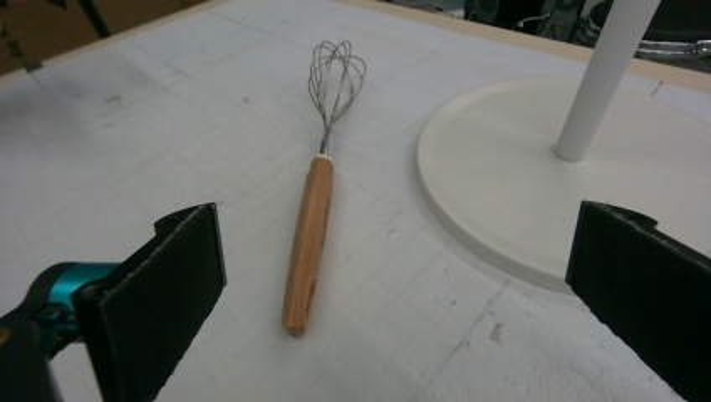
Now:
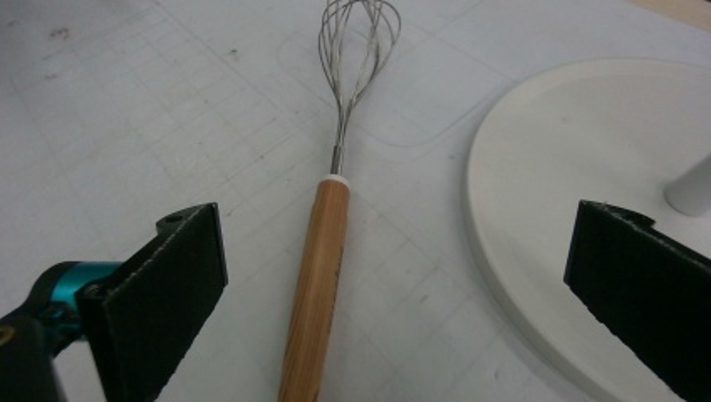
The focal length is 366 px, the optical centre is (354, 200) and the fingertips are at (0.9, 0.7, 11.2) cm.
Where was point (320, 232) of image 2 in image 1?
[313, 187]
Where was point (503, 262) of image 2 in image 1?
[446, 200]
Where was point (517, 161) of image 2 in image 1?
[452, 143]
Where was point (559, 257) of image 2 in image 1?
[486, 195]
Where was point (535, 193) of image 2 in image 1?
[466, 160]
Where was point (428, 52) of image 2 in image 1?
[388, 87]
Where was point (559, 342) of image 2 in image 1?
[487, 241]
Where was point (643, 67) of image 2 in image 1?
[538, 82]
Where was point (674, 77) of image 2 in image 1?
[559, 86]
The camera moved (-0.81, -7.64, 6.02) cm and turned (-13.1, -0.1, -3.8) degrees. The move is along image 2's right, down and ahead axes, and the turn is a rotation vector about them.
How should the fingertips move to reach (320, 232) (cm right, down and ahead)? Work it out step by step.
Match in image 1: (313, 187)
Lens distortion: small
With the camera's turn undone = (313, 187) rotated by (13.1, 0.1, 3.8) degrees = (316, 98)
Parallax in y = 98 - 232 = -134 px
Pixels from centre = 98 - 200 = -102 px
Depth = (focal length * move down - pixels from centre * move ahead) / parallax = (366 * (-7.64) - (-102) * 6.02) / (-134) = (-2796.24 - (-614.04)) / (-134) = -2182.2 / (-134) = 16.3 cm
Right of the camera = (x - centre x) * depth / focal length = (320 - 354) * 16.3 / 366 = -1.5 cm
Down from the camera = (y - centre y) * depth / focal length = (232 - 200) * 16.3 / 366 = 1.4 cm
Offset = (right, down, depth) - fingertips = (-1.5, 1.4, 16.3) - (0.9, 0.7, 11.2) = (-2.4, 0.7, 5.1) cm
Would the fingertips close on that exact spot? no
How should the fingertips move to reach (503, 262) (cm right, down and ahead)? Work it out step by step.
Match in image 1: (446, 200)
Lens distortion: small
With the camera's turn undone = (446, 200) rotated by (13.1, 0.1, 3.8) degrees = (452, 121)
Parallax in y = 121 - 262 = -141 px
Pixels from centre = 121 - 200 = -79 px
Depth = (focal length * move down - pixels from centre * move ahead) / parallax = (366 * (-7.64) - (-79) * 6.02) / (-141) = (-2796.24 - (-475.58)) / (-141) = -2320.66 / (-141) = 16.5 cm
Right of the camera = (x - centre x) * depth / focal length = (503 - 354) * 16.5 / 366 = 6.7 cm
Down from the camera = (y - centre y) * depth / focal length = (262 - 200) * 16.5 / 366 = 2.8 cm
Offset = (right, down, depth) - fingertips = (6.7, 2.8, 16.5) - (0.9, 0.7, 11.2) = (5.8, 2.1, 5.3) cm
Would the fingertips close on that exact spot? no
